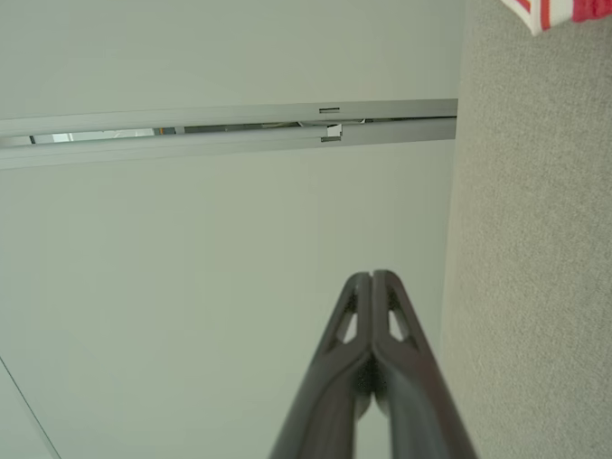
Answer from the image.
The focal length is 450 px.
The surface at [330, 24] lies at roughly 716 millimeters from the camera.
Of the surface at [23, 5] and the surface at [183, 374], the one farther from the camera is the surface at [183, 374].
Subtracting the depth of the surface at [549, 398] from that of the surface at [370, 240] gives 642 millimeters.
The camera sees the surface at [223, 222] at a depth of 869 millimeters.
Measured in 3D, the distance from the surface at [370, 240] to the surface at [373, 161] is 165 millimeters.
